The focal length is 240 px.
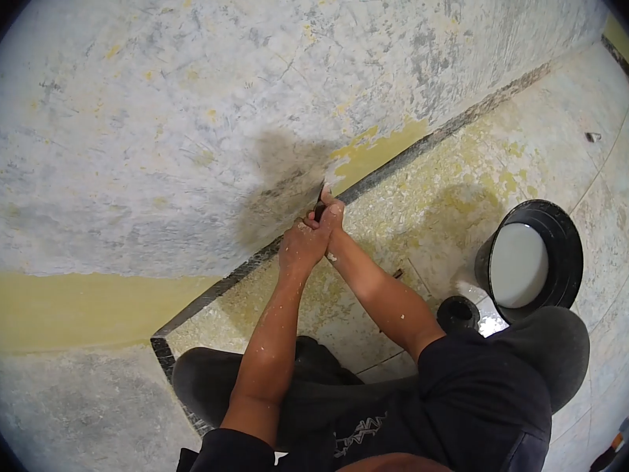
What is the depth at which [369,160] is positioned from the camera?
0.49m

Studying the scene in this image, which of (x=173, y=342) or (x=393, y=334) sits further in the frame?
(x=173, y=342)

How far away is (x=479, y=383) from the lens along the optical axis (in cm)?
15.2

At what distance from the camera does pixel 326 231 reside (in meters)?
0.42

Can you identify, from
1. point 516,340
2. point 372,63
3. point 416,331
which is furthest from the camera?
point 416,331

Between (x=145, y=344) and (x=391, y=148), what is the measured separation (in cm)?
117.9

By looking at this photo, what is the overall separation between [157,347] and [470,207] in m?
1.31

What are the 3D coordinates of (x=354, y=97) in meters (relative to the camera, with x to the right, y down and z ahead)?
(0.056, -0.194, 0.294)

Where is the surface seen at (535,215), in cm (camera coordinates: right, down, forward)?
(42.9, -4.1, 31.8)

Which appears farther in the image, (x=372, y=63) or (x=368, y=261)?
(x=368, y=261)

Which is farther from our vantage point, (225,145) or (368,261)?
(368,261)

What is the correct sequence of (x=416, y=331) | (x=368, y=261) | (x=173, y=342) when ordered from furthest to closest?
(x=173, y=342) > (x=368, y=261) > (x=416, y=331)

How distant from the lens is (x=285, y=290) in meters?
0.38

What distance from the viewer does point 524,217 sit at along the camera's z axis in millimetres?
339

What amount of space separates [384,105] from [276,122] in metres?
0.19

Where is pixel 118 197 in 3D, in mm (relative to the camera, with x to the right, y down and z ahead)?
(-246, -49, 225)

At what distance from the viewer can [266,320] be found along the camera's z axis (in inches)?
14.04

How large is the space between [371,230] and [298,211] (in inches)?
8.41

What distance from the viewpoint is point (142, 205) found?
0.872ft

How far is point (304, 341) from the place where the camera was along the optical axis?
0.65 metres

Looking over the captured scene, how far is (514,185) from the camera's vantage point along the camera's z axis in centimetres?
48.8

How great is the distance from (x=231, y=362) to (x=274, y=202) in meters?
0.30

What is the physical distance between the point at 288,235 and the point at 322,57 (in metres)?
0.31
